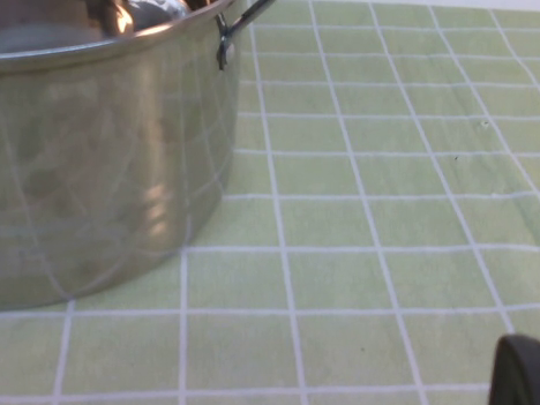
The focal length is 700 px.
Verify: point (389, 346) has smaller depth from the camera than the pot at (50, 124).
No.
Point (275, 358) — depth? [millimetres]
296 millimetres.
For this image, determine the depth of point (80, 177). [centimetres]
26.2 centimetres.
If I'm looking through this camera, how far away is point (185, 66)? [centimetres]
26.2 centimetres.
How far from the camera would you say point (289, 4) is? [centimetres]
54.7 centimetres.
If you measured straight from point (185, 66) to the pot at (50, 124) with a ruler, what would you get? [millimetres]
54 millimetres.
